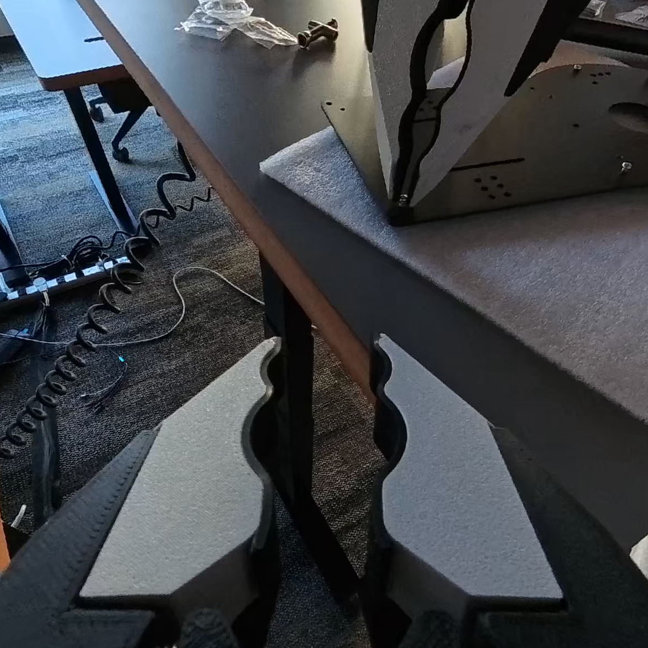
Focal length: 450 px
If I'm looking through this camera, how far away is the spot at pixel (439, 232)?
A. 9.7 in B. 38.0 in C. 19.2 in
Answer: A. 9.7 in
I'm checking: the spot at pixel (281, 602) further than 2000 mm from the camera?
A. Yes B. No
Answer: B. No
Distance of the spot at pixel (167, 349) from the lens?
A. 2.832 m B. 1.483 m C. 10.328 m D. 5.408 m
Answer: B. 1.483 m
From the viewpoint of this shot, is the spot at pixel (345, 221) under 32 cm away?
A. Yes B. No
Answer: A. Yes
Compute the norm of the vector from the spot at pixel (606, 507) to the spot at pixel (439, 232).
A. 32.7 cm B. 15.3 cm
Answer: B. 15.3 cm
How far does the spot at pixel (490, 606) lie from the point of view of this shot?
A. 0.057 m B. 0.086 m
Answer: A. 0.057 m
